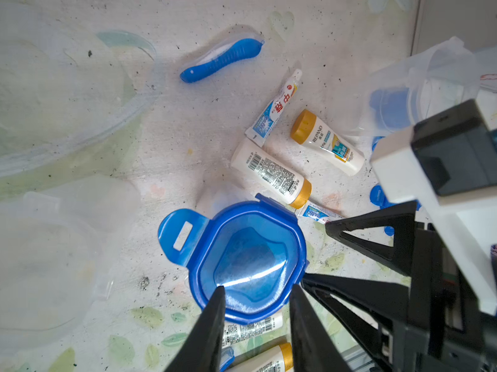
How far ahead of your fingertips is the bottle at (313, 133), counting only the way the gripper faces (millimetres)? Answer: For the fingertips to be even with the bottle at (313, 133), the arm must advance 220 millimetres.
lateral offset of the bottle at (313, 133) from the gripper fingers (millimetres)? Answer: Lining my fingers up with the bottle at (313, 133) takes a sideways move of 73 millimetres right.
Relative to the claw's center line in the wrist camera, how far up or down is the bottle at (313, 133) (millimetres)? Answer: In the wrist camera image, the vertical offset of the bottle at (313, 133) from the gripper's pointing line is 12 millimetres up.
